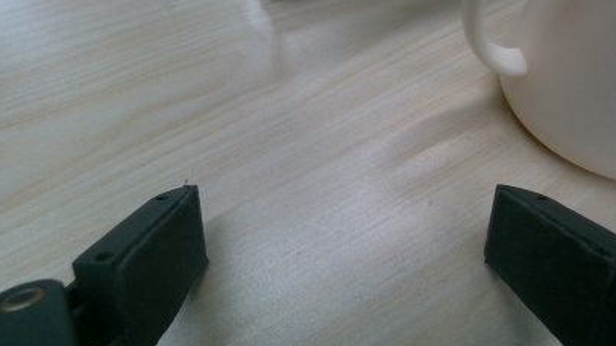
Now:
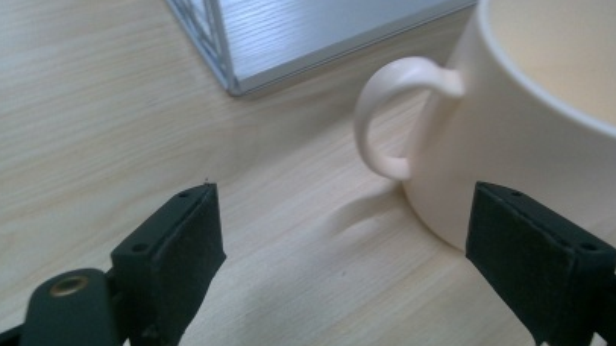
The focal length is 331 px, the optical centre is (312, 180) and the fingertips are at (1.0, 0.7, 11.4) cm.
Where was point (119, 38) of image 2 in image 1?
out of view
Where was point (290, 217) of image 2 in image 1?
[352, 133]
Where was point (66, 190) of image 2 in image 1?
[63, 98]
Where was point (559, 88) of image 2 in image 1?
out of view
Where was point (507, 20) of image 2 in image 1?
out of view
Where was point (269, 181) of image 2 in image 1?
[322, 90]
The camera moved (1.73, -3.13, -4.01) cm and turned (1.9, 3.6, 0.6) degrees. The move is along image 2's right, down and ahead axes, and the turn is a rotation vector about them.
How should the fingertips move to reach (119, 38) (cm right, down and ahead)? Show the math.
Same point in image 1: out of view, so can't triangulate
Depth by eye ~ 21.7 cm
Right of the camera ~ -12.9 cm
Down from the camera ~ -9.4 cm
From the fingertips = (right, down, depth) - fingertips = (-12.9, -9.4, 21.7) - (1.0, 0.7, 11.4) = (-13.9, -10.1, 10.3) cm
Between the fingers? no
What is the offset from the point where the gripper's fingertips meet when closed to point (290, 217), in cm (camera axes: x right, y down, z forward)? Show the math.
Same point in image 1: (352, 133)
Lens distortion: small
With the camera's turn undone = (352, 133) rotated by (-1.9, -3.6, -0.6) degrees = (330, 144)
Parallax in y = 144 - 217 = -73 px
Pixels from centre = 144 - 180 = -36 px
Depth = (focal length * move down - pixels from centre * move ahead) / parallax = (331 * (-3.13) - (-36) * (-4.01)) / (-73) = (-1036.03 - 144.36) / (-73) = -1180.39 / (-73) = 16.2 cm
Right of the camera = (x - centre x) * depth / focal length = (290 - 312) * 16.2 / 331 = -1.1 cm
Down from the camera = (y - centre y) * depth / focal length = (217 - 180) * 16.2 / 331 = 1.8 cm
From the fingertips = (right, down, depth) - fingertips = (-1.1, 1.8, 16.2) - (1.0, 0.7, 11.4) = (-2.1, 1.1, 4.8) cm
Between the fingers? no
